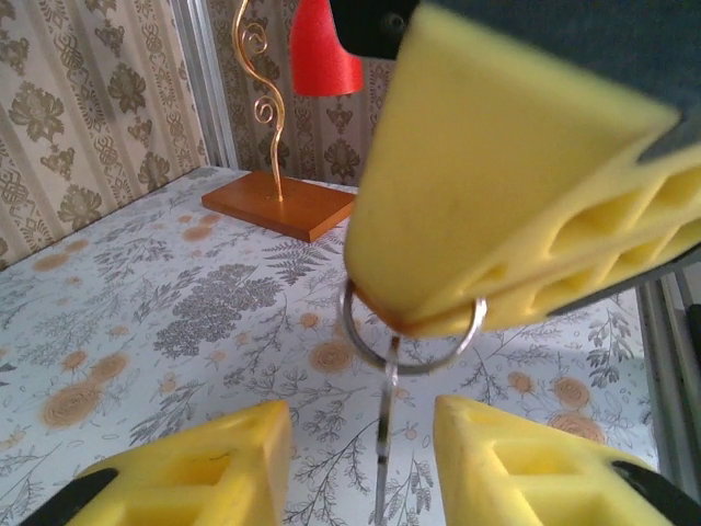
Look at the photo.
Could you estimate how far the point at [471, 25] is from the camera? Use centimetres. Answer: 5.2
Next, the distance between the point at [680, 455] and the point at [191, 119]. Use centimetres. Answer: 81.4
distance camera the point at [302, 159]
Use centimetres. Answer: 78.5
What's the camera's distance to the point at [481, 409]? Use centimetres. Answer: 8.4
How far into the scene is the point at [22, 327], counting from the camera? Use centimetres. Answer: 43.5
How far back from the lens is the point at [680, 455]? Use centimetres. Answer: 29.4
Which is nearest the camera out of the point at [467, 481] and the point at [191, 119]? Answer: point at [467, 481]
